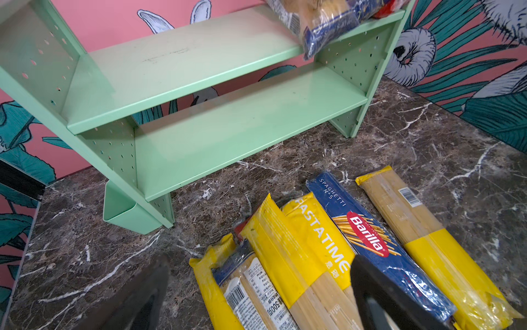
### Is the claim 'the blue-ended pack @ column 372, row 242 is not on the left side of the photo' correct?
yes

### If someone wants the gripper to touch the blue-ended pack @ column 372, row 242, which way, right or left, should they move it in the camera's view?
right

